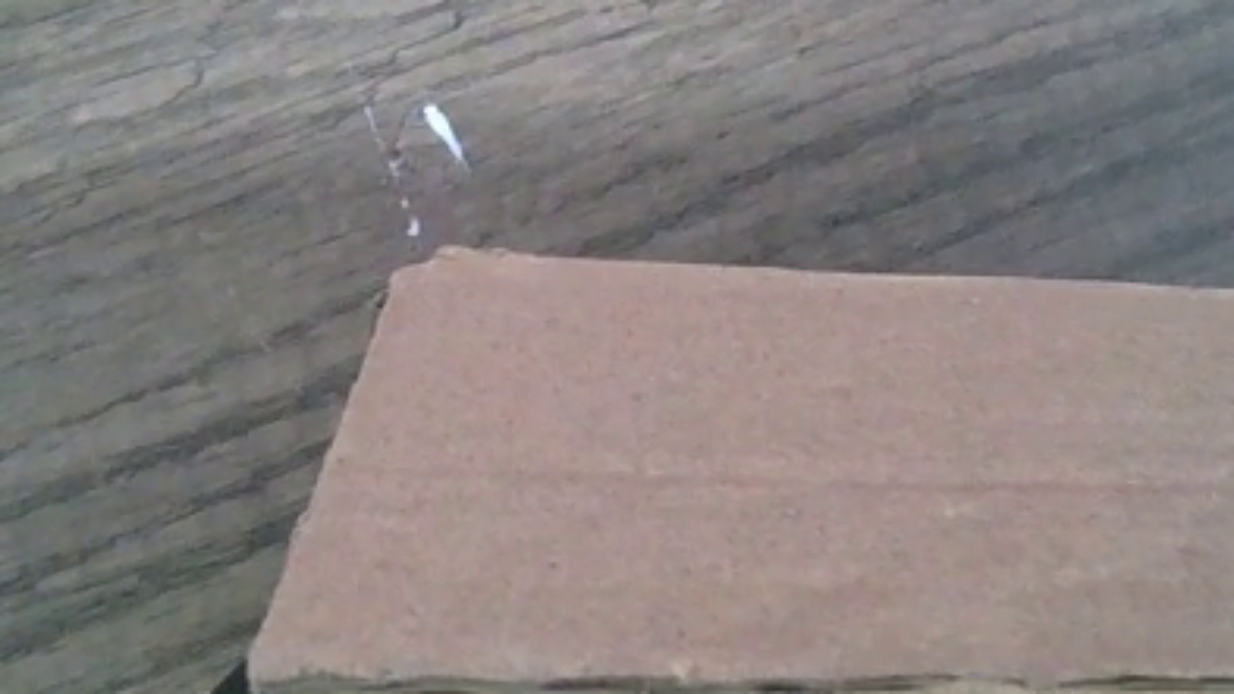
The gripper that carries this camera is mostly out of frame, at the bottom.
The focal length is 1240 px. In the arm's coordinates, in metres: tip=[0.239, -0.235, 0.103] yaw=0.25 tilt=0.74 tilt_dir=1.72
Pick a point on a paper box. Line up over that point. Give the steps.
Paper box: pixel (1119, 557)
Spot straight below the gripper: (507, 685)
Offset right in the image ≈ 0.036 m
Offset up in the image ≈ 0.008 m
Image right, in the arm's axes = (cos(yaw), sin(yaw)) = (cos(0.25), sin(0.25)) = (0.969, 0.247)
Image up, in the arm's axes = (-sin(yaw), cos(yaw)) = (-0.247, 0.969)
Move = offset right × image right + offset up × image up = 0.036 × (0.969, 0.247) + 0.008 × (-0.247, 0.969) = (0.033, 0.017) m
New position = tip + move = (0.239, -0.235) + (0.033, 0.017) = (0.272, -0.218) m
Length of the move = √(0.033² + 0.017²) = 0.037 m
Lined up before the move (within 0.02 m)? 0.037 ≥ 0.02, so no
